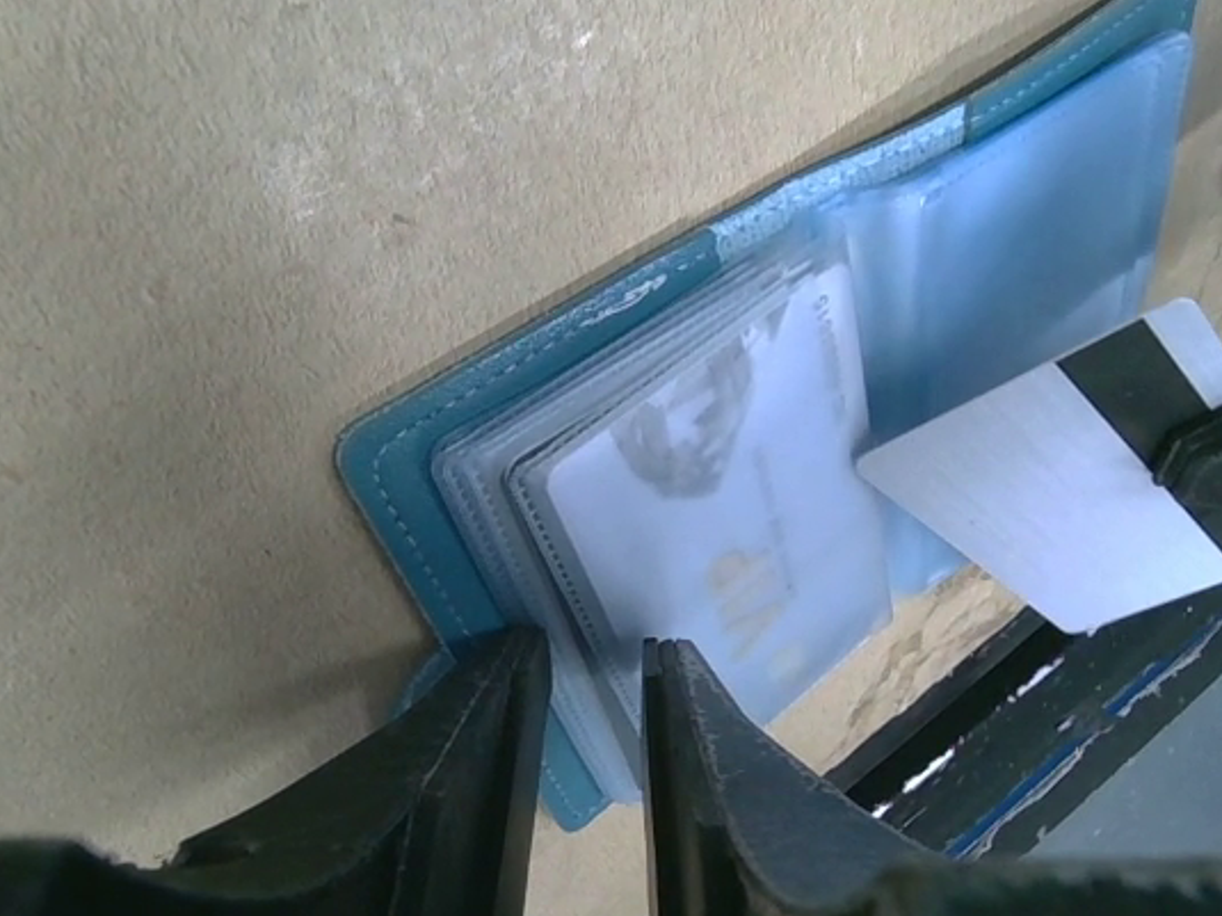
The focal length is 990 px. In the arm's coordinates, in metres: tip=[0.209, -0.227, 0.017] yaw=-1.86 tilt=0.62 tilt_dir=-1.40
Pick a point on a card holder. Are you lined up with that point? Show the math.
Card holder: pixel (387, 448)
Where the gripper would land, going straight down: (590, 652)
Offset right in the image ≈ -0.023 m
Offset up in the image ≈ 0.039 m
Image right, in the arm's axes = (cos(yaw), sin(yaw)) = (cos(-1.86), sin(-1.86)) = (-0.285, -0.958)
Image up, in the arm's axes = (-sin(yaw), cos(yaw)) = (0.958, -0.285)
Move = offset right × image right + offset up × image up = -0.023 × (-0.285, -0.958) + 0.039 × (0.958, -0.285) = (0.044, 0.011) m
Target = tip + move = (0.209, -0.227) + (0.044, 0.011) = (0.253, -0.216) m
Length of the move = √(0.044² + 0.011²) = 0.045 m
Lined up (within 0.02 m)? 0.045 ≥ 0.02, so no
